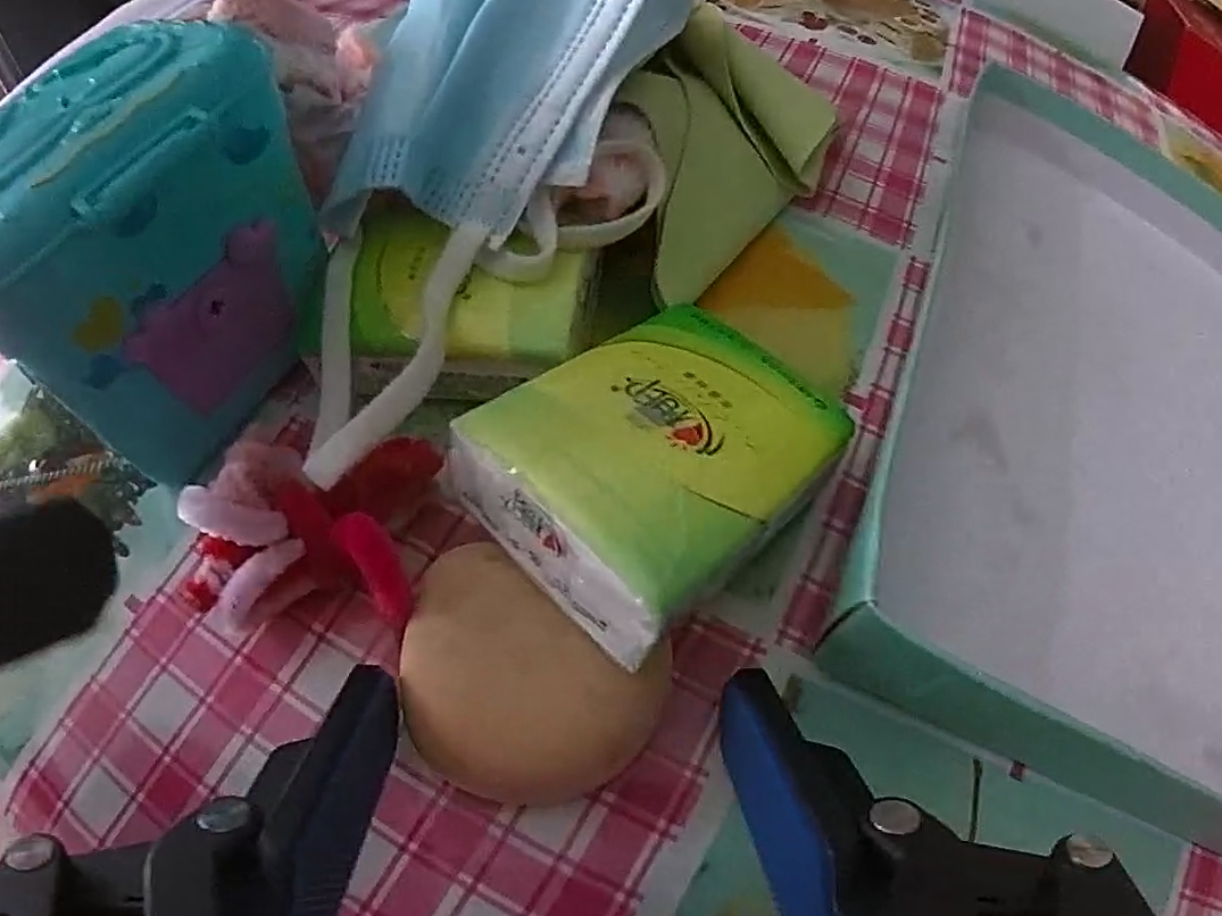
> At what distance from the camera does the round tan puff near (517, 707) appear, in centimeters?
About 10.9cm from the camera.
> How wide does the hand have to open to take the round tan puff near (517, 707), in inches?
About 1.8in across.
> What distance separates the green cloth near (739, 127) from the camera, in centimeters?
Somewhere near 17.1cm.
